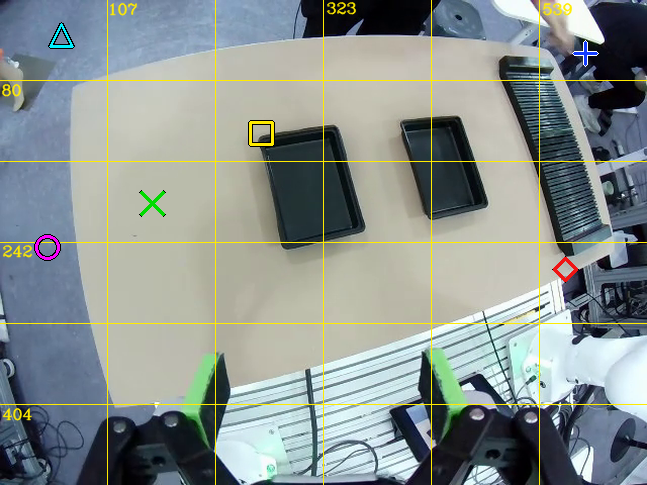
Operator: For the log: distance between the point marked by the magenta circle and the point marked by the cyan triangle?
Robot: 111.8 cm
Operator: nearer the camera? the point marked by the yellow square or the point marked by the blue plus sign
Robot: the point marked by the yellow square
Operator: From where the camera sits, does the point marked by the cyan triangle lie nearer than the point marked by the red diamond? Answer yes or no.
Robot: no
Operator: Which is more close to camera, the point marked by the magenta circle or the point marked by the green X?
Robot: the point marked by the green X
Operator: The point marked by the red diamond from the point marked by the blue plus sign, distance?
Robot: 183.3 cm
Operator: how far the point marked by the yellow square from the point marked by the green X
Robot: 21.9 cm
